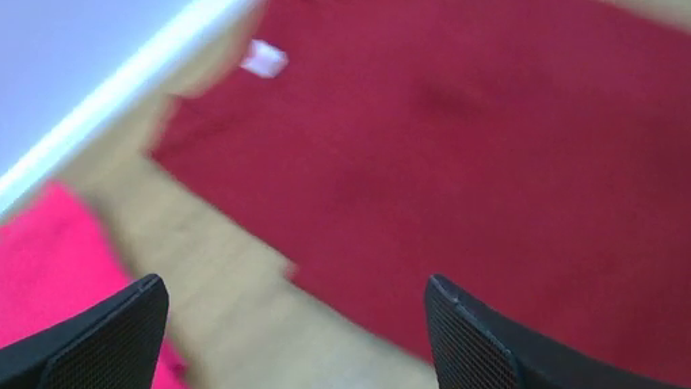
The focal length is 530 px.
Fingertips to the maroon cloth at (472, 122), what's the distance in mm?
265 mm
